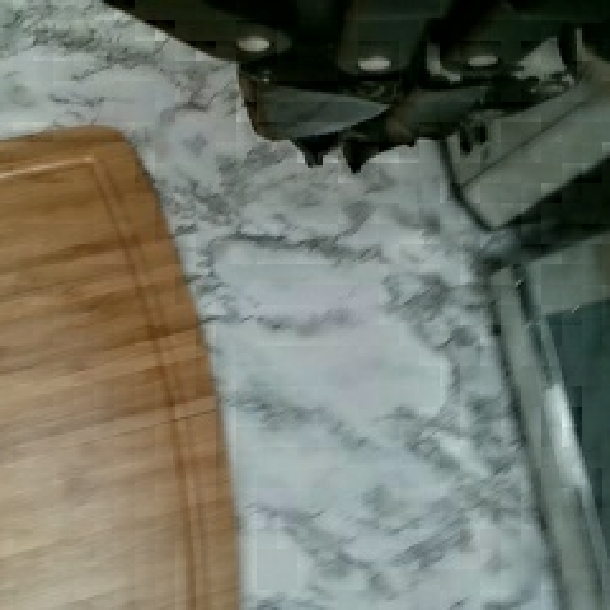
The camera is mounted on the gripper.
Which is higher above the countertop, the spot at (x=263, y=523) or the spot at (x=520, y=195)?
The spot at (x=520, y=195).
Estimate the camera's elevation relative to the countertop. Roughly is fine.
428 millimeters.
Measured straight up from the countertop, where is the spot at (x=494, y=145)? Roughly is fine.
70 millimeters.
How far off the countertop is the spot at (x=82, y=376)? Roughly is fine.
18 millimeters.
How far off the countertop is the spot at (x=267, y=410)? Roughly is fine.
0 millimeters.
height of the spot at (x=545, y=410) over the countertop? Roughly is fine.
49 millimeters.
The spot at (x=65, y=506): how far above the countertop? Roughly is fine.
17 millimeters.
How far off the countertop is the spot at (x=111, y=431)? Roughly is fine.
18 millimeters.
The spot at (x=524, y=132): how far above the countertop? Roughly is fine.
95 millimeters.
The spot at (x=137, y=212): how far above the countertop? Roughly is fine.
18 millimeters.
